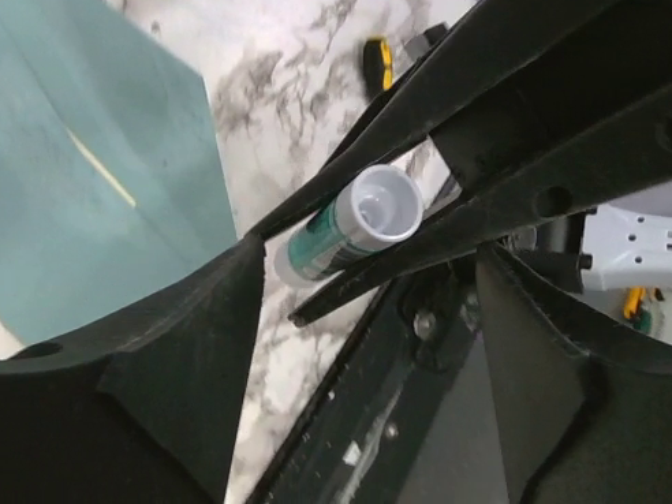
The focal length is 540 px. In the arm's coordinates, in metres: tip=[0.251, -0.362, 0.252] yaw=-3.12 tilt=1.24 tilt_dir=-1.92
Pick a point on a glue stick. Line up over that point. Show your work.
Glue stick: pixel (376, 213)
Spot straight below the gripper: (369, 250)
Error right in the picture ≈ -0.007 m
Error up in the picture ≈ 0.009 m
Picture right, in the arm's axes = (cos(yaw), sin(yaw)) = (cos(-3.12), sin(-3.12)) = (-1.000, -0.022)
Picture up, in the arm's axes = (-sin(yaw), cos(yaw)) = (0.022, -1.000)
Move = error right × picture right + error up × picture up = -0.007 × (-1.000, -0.022) + 0.009 × (0.022, -1.000) = (0.007, -0.009) m
Goal = tip + move = (0.251, -0.362) + (0.007, -0.009) = (0.258, -0.371) m
Length of the move = √(0.007² + (-0.009)²) = 0.011 m
Lined up before moving (within 0.02 m)? 0.011 < 0.02, so yes
